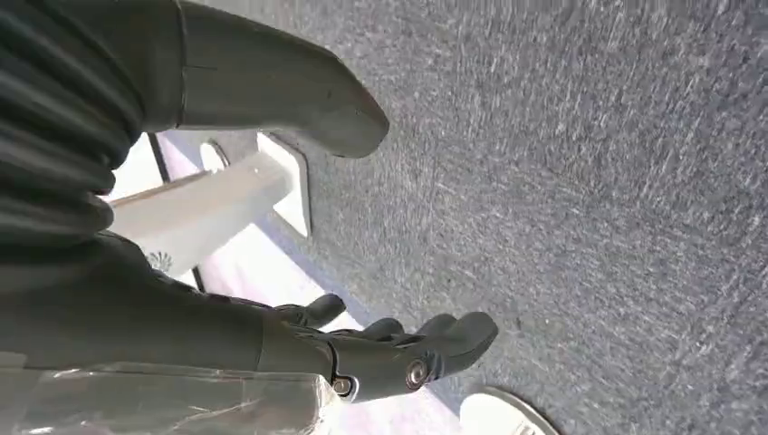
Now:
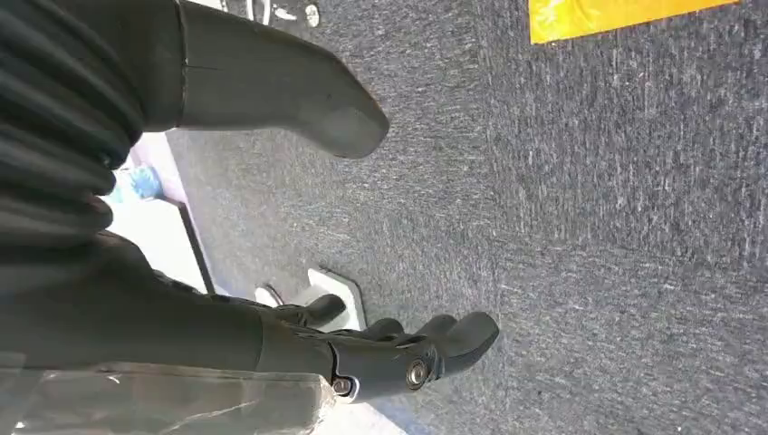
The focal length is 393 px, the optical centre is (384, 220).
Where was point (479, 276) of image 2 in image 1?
[420, 171]
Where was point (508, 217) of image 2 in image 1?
[459, 120]
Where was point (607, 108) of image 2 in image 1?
[576, 31]
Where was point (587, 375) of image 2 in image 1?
[491, 272]
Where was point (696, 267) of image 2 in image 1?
[601, 199]
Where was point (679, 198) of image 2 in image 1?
[609, 136]
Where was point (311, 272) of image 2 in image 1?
[260, 138]
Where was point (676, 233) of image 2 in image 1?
[596, 166]
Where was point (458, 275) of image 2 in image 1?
[402, 166]
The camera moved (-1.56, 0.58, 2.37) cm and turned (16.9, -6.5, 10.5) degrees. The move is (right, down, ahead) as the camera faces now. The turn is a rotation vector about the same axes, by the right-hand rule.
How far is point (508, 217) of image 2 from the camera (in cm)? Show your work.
In image 1: (459, 120)
Lens distortion: small
With the camera's turn undone = (459, 120) rotated by (-16.9, 6.5, -10.5) degrees = (494, 221)
Parallax in x = 494 - 508 = -14 px
Pixels from centre = 494 - 384 = 110 px
Depth = (focal length · move right - pixels from centre · move ahead) / parallax = (393 · (-1.56) - 110 · 2.37) / (-14) = (-613.08 - 260.7) / (-14) = -873.78 / (-14) = 62.4 cm
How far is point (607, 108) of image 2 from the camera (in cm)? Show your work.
In image 1: (576, 31)
Lens distortion: small
With the camera's turn undone = (576, 31) rotated by (-16.9, 6.5, -10.5) degrees = (584, 119)
Parallax in x = 584 - 607 = -23 px
Pixels from centre = 584 - 384 = 200 px
Depth = (focal length · move right - pixels from centre · move ahead) / parallax = (393 · (-1.56) - 200 · 2.37) / (-23) = (-613.08 - 474) / (-23) = -1087.08 / (-23) = 47.3 cm
